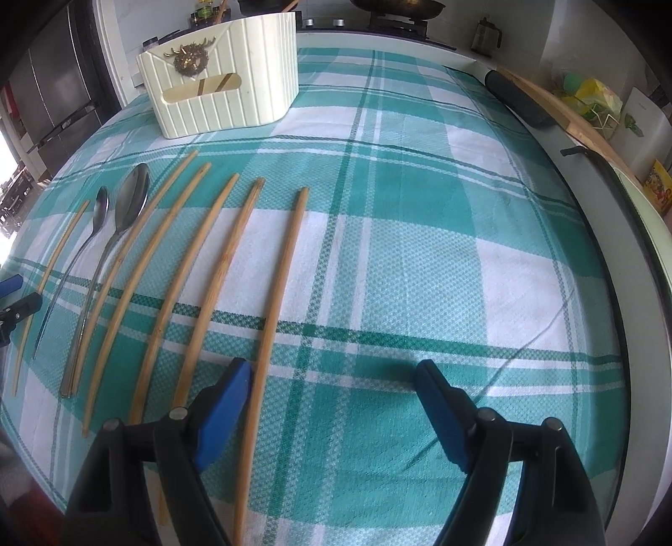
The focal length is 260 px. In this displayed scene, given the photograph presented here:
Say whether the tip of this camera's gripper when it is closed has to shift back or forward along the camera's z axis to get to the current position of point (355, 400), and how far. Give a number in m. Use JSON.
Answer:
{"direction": "back", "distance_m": 0.018}

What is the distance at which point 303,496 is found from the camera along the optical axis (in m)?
0.088

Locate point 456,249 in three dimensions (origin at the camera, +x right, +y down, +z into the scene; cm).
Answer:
(8.0, -2.7, 15.1)

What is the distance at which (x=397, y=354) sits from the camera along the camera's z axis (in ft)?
0.398

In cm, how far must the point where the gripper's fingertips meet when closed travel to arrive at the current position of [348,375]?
1.4

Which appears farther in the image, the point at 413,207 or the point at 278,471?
the point at 413,207

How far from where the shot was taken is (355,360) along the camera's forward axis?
12.0 centimetres

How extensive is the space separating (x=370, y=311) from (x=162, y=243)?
147 mm

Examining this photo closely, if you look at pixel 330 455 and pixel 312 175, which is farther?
pixel 312 175

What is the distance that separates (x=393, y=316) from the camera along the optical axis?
13.0cm

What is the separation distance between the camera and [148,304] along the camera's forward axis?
0.426ft

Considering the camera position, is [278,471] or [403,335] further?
[403,335]

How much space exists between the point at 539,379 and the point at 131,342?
24.5cm

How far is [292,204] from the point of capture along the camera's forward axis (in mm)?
165

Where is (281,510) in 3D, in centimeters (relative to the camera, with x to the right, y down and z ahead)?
(-2.3, 10.0, 8.5)

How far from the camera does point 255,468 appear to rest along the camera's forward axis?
0.309 ft

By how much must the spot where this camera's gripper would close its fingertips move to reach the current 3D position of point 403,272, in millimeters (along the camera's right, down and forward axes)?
(40, -47, 13)

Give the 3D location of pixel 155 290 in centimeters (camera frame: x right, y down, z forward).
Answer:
(-11.0, 0.0, 13.5)

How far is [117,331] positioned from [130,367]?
29 mm

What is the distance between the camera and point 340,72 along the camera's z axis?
0.319 m

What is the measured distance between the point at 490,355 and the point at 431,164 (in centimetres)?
16.1

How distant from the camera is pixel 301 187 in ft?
0.569

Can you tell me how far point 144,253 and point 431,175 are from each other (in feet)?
0.738

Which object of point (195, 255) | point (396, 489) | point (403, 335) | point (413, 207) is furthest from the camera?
point (413, 207)

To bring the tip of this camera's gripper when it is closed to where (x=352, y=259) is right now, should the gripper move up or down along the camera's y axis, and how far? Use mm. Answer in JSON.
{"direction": "up", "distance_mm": 54}

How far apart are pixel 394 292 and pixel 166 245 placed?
152 mm

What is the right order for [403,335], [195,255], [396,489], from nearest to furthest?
1. [396,489]
2. [403,335]
3. [195,255]
